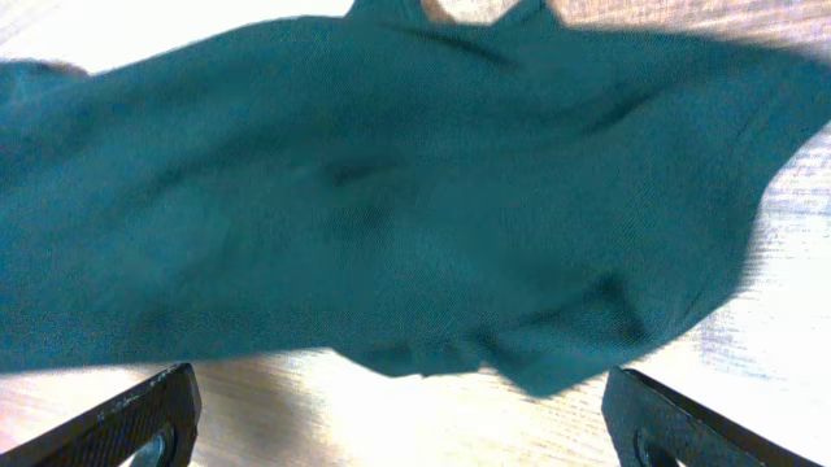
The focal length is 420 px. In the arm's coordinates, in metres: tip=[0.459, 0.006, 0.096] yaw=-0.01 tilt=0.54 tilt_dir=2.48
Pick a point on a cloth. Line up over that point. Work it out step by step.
Cloth: pixel (436, 199)
Where the gripper would land: (505, 295)
Gap right in the picture ≈ -0.032 m
Gap up in the picture ≈ 0.040 m
Picture right, in the arm's axes = (cos(yaw), sin(yaw)) = (cos(-0.01), sin(-0.01)) = (1.000, -0.010)
Picture up, in the arm's axes = (-sin(yaw), cos(yaw)) = (0.010, 1.000)
Move = gap right × picture right + gap up × picture up = -0.032 × (1.000, -0.010) + 0.040 × (0.010, 1.000) = (-0.032, 0.040) m
New position = tip + move = (0.459, 0.006) + (-0.032, 0.040) = (0.427, 0.046) m
Distance to move = √((-0.032)² + 0.040²) = 0.051 m
Already lined up (within 0.02 m)? 0.051 ≥ 0.02, so no
